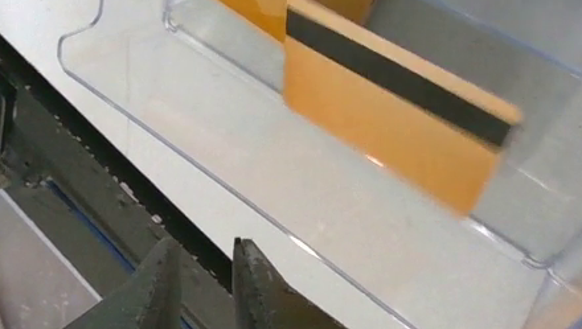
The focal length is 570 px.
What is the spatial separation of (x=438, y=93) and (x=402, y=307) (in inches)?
4.68

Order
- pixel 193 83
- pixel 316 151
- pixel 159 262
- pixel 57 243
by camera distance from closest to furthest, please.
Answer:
pixel 159 262
pixel 316 151
pixel 193 83
pixel 57 243

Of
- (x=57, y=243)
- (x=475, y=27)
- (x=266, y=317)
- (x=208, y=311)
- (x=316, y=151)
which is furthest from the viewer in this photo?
(x=57, y=243)

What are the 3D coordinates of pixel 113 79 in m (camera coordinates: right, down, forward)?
(-0.099, -0.047, 0.307)

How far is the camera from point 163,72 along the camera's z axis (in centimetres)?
28.4

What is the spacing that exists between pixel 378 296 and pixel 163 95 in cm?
14.6

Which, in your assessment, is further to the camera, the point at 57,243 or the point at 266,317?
the point at 57,243

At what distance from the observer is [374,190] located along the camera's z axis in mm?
246

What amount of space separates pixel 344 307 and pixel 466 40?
145 mm

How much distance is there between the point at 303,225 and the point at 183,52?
101 mm

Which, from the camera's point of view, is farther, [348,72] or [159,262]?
[348,72]

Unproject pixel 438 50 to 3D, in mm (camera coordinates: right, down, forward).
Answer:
(50, -39, 207)

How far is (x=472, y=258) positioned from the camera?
0.235 meters

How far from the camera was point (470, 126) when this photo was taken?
0.184m

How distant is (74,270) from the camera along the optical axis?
0.421 m

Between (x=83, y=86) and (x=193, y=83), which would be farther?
(x=83, y=86)

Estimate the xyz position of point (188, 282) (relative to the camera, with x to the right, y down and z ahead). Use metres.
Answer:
(-0.064, 0.073, 0.344)

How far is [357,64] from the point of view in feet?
0.646

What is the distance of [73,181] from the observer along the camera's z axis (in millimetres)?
371

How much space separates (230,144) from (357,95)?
0.303 ft

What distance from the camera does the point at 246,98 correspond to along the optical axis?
262mm

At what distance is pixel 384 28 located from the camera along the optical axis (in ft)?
0.700
